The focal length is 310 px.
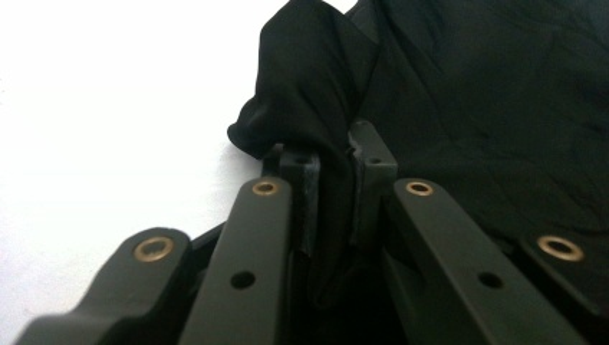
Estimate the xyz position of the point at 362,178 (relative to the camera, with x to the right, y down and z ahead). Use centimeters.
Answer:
(1.6, 0.2, 8.4)

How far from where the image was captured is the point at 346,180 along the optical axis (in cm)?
8.8

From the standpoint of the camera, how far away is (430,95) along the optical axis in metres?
0.162

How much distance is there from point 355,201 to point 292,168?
0.066ft

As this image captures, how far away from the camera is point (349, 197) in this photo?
0.087 m

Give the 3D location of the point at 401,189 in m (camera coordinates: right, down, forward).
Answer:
(0.024, 0.004, 0.078)

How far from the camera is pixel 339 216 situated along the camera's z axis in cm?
8.7

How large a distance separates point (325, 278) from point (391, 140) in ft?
0.277

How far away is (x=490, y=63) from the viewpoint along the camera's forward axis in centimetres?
17.4

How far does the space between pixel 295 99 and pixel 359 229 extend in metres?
0.043

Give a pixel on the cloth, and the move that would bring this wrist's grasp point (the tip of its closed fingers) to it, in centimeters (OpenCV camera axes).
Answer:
(302, 101), offset (-0.5, -1.7, -1.1)

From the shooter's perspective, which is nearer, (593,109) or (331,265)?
(331,265)

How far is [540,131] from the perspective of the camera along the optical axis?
16.8cm

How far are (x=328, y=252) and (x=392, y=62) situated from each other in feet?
0.381

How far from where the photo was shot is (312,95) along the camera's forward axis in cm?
9.9

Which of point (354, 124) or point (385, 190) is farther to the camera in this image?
point (354, 124)

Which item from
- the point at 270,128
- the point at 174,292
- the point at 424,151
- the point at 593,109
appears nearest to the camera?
the point at 174,292

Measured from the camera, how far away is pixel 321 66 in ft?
0.347
